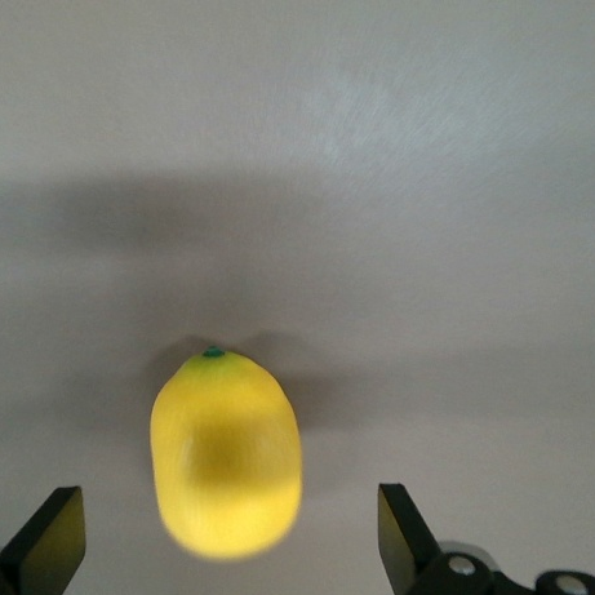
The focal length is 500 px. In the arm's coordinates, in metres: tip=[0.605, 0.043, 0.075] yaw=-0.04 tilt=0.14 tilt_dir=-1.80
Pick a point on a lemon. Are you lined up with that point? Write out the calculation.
Lemon: at (225, 429)
Where the gripper would land: (235, 458)
Gap right in the image: about -0.004 m
Gap up in the image: about 0.010 m
Image right, in the arm's axes = (cos(yaw), sin(yaw)) = (cos(-0.04), sin(-0.04)) = (0.999, -0.040)
Image up, in the arm's axes = (-sin(yaw), cos(yaw)) = (0.040, 0.999)
Move = gap right * image right + gap up * image up = -0.004 * (0.999, -0.040) + 0.010 * (0.040, 0.999) = (-0.004, 0.010) m
New position = tip + move = (0.605, 0.043) + (-0.004, 0.010) = (0.601, 0.053) m
Distance to move = sqrt((-0.004)^2 + 0.010^2) = 0.011 m
Lined up (within 0.02 m)? 0.011 < 0.02, so yes
